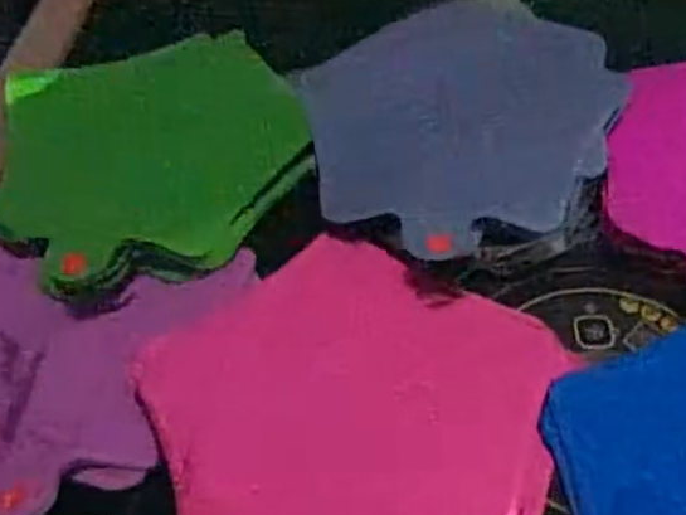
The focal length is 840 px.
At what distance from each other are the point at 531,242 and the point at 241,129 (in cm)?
24.1

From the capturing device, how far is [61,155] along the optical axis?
2.043ft

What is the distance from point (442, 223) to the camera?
54.1 centimetres

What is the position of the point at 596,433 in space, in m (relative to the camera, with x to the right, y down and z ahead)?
(0.143, 0.100, 0.468)

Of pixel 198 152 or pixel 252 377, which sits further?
pixel 198 152

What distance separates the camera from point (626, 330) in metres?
0.52

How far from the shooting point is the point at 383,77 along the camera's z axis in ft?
2.15

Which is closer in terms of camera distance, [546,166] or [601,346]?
[601,346]

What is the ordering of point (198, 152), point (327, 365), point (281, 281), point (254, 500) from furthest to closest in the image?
point (198, 152) > point (281, 281) > point (327, 365) > point (254, 500)

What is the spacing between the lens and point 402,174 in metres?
0.58

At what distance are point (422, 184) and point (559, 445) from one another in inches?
7.87

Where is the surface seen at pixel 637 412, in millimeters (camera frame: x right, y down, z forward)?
(170, 89, 476)

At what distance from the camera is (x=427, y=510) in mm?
440

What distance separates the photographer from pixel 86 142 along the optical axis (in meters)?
0.63

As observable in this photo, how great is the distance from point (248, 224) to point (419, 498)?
0.23 meters

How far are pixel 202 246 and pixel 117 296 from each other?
0.07 metres

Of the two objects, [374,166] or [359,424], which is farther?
[374,166]

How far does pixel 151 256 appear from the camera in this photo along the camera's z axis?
572 mm

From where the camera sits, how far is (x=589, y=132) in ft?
1.96

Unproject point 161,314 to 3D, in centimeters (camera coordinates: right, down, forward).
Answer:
(-11.7, 3.7, 54.8)

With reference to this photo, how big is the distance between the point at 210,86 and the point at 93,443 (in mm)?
312

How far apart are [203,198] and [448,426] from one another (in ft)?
0.81

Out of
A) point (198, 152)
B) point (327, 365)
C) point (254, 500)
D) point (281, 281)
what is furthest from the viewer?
point (198, 152)
